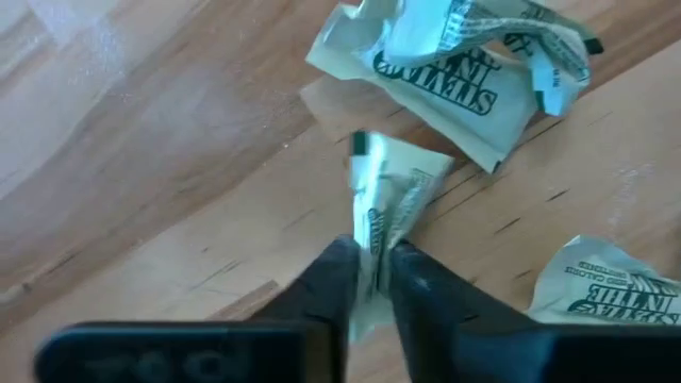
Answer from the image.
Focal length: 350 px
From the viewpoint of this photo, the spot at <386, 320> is 104mm away.
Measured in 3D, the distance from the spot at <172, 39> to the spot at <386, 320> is 98mm.
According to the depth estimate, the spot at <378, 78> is 87mm from the camera.
